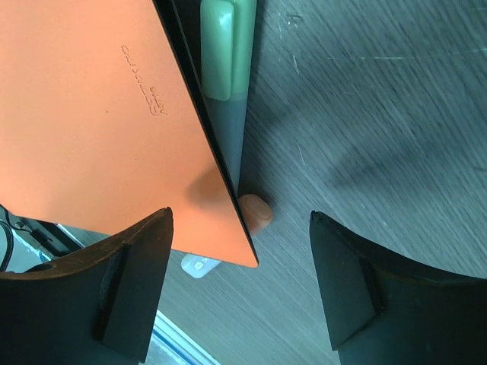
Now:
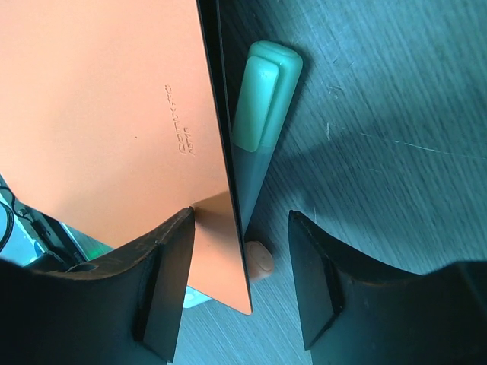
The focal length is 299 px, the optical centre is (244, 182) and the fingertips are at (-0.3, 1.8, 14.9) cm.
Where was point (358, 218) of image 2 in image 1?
[341, 145]
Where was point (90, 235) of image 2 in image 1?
[93, 230]
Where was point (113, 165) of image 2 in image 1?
[94, 147]
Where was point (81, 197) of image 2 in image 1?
[72, 191]
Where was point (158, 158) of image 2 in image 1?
[135, 127]
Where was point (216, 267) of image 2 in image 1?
[216, 225]
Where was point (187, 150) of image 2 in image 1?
[159, 112]
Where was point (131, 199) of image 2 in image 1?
[120, 178]
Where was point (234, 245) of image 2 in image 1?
[228, 204]
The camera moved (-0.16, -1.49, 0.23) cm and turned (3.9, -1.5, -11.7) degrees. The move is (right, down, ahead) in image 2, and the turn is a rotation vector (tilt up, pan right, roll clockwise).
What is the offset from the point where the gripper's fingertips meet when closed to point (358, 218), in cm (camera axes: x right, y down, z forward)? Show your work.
Match in image 1: (341, 145)
Lens distortion: small
Without the rotation = (341, 145) rotated by (-3.9, 1.5, 11.7) degrees = (353, 186)
Shift in y = 186 - 218 = -32 px
Pixels from centre = 186 - 182 = 4 px
Depth = (focal length * move down - pixels from centre * move ahead) / shift = (299 * (-1.49) - 4 * 0.23) / (-32) = (-445.51 - 0.92) / (-32) = -446.43 / (-32) = 14.0 cm
Right of the camera = (x - centre x) * depth / focal length = (358 - 244) * 14.0 / 299 = 5.3 cm
Down from the camera = (y - centre y) * depth / focal length = (218 - 182) * 14.0 / 299 = 1.7 cm
Offset = (right, down, depth) - fingertips = (5.3, 1.7, 14.0) - (-0.3, 1.8, 14.9) = (5.6, -0.1, -0.9) cm
Between the fingers? no
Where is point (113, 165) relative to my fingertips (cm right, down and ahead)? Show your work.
Match in image 1: (94, 147)
Lens distortion: small
Without the rotation = (94, 147) rotated by (-3.9, 1.5, 11.7) degrees = (113, 139)
Shift in y = 139 - 165 = -26 px
Pixels from centre = 139 - 182 = -43 px
Depth = (focal length * move down - pixels from centre * move ahead) / shift = (299 * (-1.49) - (-43) * 0.23) / (-26) = (-445.51 - (-9.89)) / (-26) = -435.62 / (-26) = 16.8 cm
Right of the camera = (x - centre x) * depth / focal length = (113 - 244) * 16.8 / 299 = -7.4 cm
Down from the camera = (y - centre y) * depth / focal length = (165 - 182) * 16.8 / 299 = -1.0 cm
Offset = (right, down, depth) - fingertips = (-7.4, -1.0, 16.8) - (-0.3, 1.8, 14.9) = (-7.1, -2.8, 1.9) cm
Between the fingers? no
